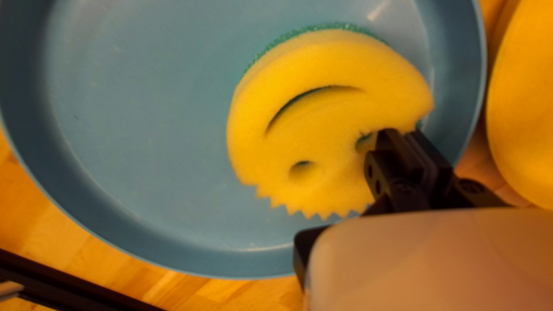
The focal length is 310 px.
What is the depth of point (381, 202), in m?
0.111
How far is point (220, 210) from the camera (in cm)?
22.4
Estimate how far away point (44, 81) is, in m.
0.164
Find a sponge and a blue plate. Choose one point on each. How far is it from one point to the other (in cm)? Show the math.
Sponge: at (320, 129), depth ~ 14.5 cm
Blue plate: at (107, 112), depth ~ 17.8 cm
Offset across the image ~ 12.0 cm
Depth offset = 17.8 - 14.5 = 3.3 cm
Straight-line distance = sqrt(offset across the image**2 + depth offset**2) = sqrt(12.0**2 + 3.3**2) = 12.4 cm
